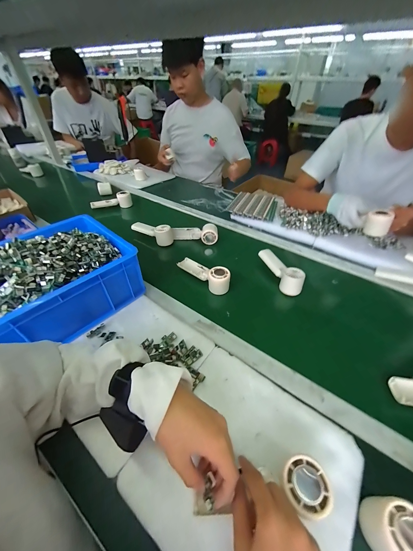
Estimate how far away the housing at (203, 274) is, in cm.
58.3
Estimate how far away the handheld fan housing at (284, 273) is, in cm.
60.1
